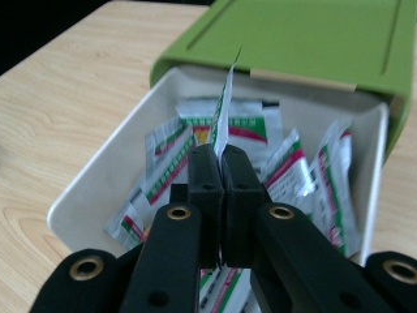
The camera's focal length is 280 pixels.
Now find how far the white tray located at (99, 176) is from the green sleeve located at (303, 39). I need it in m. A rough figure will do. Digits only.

0.15

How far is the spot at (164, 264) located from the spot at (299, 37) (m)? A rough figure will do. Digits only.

0.18

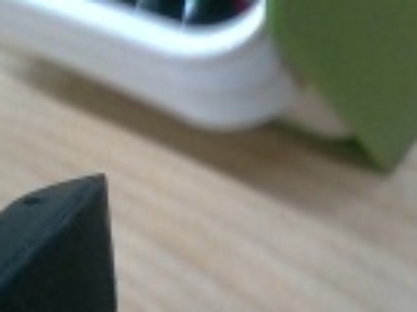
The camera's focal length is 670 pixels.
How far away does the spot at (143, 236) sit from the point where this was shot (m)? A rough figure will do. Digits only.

0.18

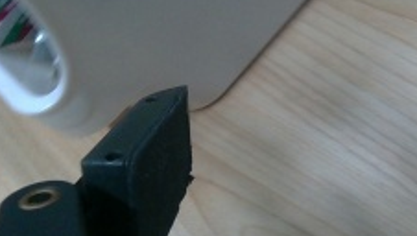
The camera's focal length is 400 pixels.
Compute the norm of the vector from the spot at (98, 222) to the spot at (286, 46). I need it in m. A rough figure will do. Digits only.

0.13

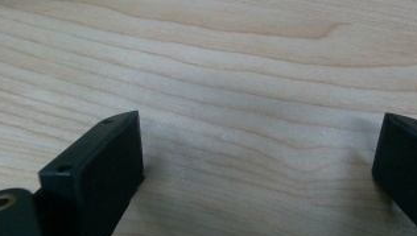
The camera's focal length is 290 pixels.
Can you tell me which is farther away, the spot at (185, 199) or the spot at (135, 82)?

spot at (135, 82)

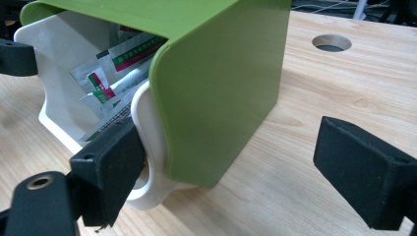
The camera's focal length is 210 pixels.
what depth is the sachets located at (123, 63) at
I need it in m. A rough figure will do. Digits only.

0.18

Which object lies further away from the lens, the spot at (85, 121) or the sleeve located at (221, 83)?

spot at (85, 121)

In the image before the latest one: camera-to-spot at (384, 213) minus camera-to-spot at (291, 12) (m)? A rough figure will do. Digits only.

-0.04

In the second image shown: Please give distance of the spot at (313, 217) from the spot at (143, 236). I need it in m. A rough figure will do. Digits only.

0.04

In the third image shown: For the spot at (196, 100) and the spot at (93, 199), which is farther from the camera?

spot at (196, 100)

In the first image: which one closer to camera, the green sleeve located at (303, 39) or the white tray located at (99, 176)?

white tray

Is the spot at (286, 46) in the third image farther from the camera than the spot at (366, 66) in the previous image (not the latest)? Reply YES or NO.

YES.

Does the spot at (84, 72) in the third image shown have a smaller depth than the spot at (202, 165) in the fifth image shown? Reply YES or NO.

YES.

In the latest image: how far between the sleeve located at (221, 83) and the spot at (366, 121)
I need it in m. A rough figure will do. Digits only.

0.16

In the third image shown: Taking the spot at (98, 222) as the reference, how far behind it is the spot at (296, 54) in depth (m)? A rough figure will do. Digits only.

0.10

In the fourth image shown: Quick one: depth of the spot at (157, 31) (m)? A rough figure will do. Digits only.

0.13

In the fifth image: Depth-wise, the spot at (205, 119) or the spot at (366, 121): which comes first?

spot at (205, 119)

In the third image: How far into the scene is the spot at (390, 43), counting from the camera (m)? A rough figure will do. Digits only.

0.16

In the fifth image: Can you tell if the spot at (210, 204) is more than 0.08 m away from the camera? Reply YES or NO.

YES.

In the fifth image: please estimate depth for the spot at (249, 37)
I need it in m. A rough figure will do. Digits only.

0.13

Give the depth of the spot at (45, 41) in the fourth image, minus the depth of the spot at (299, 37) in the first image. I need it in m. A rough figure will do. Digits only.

-0.05

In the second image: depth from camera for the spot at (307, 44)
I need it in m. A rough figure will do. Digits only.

0.12

